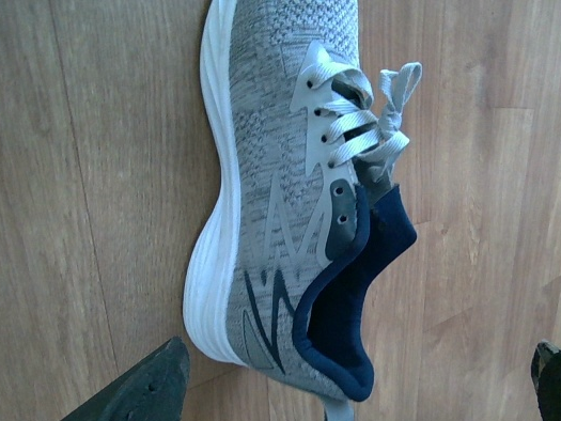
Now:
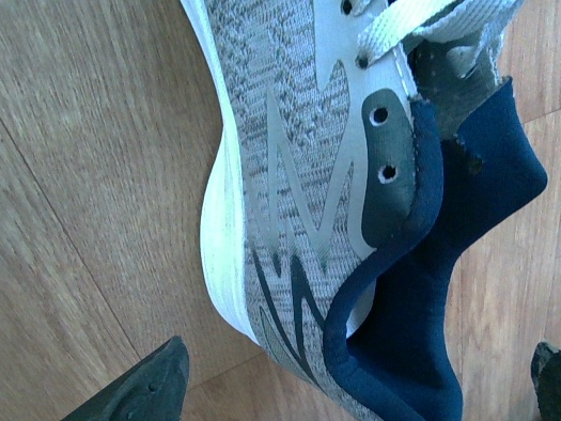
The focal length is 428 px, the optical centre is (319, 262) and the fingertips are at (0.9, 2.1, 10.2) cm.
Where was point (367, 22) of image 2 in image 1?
[335, 147]
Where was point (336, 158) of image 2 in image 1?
[313, 211]
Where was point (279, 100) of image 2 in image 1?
[280, 179]
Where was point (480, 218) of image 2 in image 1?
[383, 256]
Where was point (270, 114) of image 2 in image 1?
[273, 186]
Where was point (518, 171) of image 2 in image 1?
[403, 230]
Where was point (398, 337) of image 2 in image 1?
[333, 335]
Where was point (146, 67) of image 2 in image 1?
[178, 152]
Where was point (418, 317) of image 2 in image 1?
[345, 323]
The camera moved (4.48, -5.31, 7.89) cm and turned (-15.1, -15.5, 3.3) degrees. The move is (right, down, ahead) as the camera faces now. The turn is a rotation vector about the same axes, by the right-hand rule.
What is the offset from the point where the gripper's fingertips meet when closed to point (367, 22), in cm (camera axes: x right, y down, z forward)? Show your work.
Match in image 1: (335, 147)
Lens distortion: small
Without the rotation = (335, 147) rotated by (15.1, 15.5, -3.3) degrees = (454, -1)
Parallax in x = 454 − 367 = 87 px
Pixels from centre = 454 − 319 = 135 px
Depth = (focal length × move right − pixels from centre × move ahead) ÷ parallax = (428 × 4.48 − 135 × 7.89) ÷ 87 = (1917.44 − 1065.15) ÷ 87 = 852.29 ÷ 87 = 9.8 cm
Right of the camera = (x − centre x) × depth ÷ focal length = (367 − 319) × 9.8 ÷ 428 = 1.1 cm
Down from the camera = (y − centre y) × depth ÷ focal length = (22 − 262) × 9.8 ÷ 428 = -5.5 cm
From the fingertips = (right, down, depth) − fingertips = (1.1, -5.5, 9.8) − (0.9, 2.1, 10.2) = (0.2, -7.6, -0.4) cm
Would the fingertips close on that exact spot? no
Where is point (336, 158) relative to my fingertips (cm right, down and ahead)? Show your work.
Match in image 1: (313, 211)
Lens distortion: small
Without the rotation = (313, 211) rotated by (15.1, 15.5, -3.3) degrees = (429, 82)
Parallax in x = 429 − 336 = 93 px
Pixels from centre = 429 − 319 = 110 px
Depth = (focal length × move right − pixels from centre × move ahead) ÷ parallax = (428 × 4.48 − 110 × 7.89) ÷ 93 = (1917.44 − 867.9) ÷ 93 = 1049.54 ÷ 93 = 11.3 cm
Right of the camera = (x − centre x) × depth ÷ focal length = (336 − 319) × 11.3 ÷ 428 = 0.4 cm
Down from the camera = (y − centre y) × depth ÷ focal length = (158 − 262) × 11.3 ÷ 428 = -2.7 cm
From the fingertips = (right, down, depth) − fingertips = (0.4, -2.7, 11.3) − (0.9, 2.1, 10.2) = (-0.5, -4.8, 1.1) cm
Would the fingertips close on that exact spot? no
